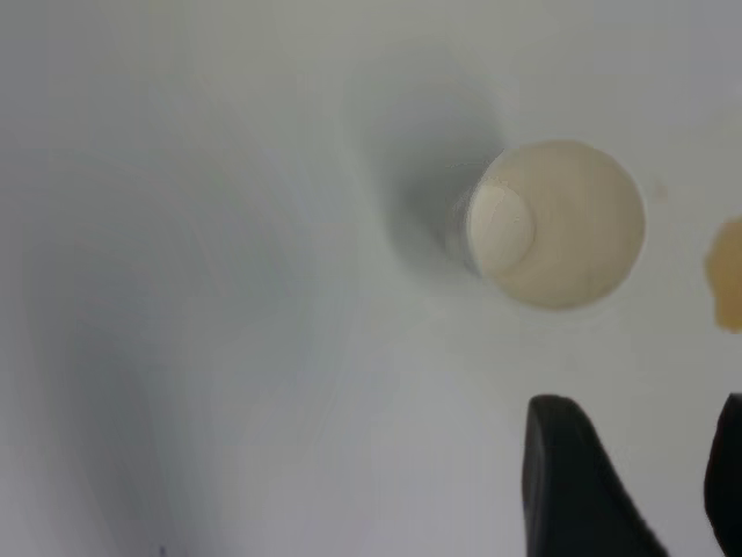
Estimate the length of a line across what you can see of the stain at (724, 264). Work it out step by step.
Real size ~ 7.2 cm
Endpoints: (724, 225), (724, 327)
Apparent size = 327 - 225 = 102 px
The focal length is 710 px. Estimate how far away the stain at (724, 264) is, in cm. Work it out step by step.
Distance = focal length * real size / apparent size = 710 * 7.2 / 102 = 50.1 cm
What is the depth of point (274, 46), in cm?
44.9
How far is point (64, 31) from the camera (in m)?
0.431
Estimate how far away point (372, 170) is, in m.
0.462
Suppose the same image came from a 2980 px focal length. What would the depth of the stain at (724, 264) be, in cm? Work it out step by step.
Distance = focal length * real size / apparent size = 2980 * 7.2 / 102 = 210.4 cm
